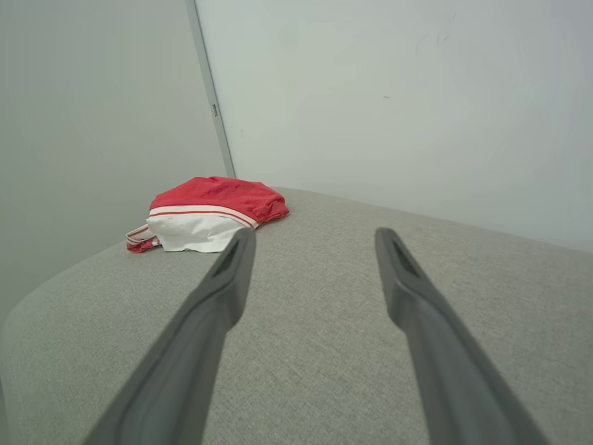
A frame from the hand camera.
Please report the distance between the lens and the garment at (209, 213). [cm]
It's roughly 43.7 centimetres from the lens.
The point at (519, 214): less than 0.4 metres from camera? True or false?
false
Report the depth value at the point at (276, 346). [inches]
Roughly 10.3 inches.
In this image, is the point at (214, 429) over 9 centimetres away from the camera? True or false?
true
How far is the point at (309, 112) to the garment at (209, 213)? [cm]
Around 42.4 centimetres.
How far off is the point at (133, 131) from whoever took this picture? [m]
0.826 metres.
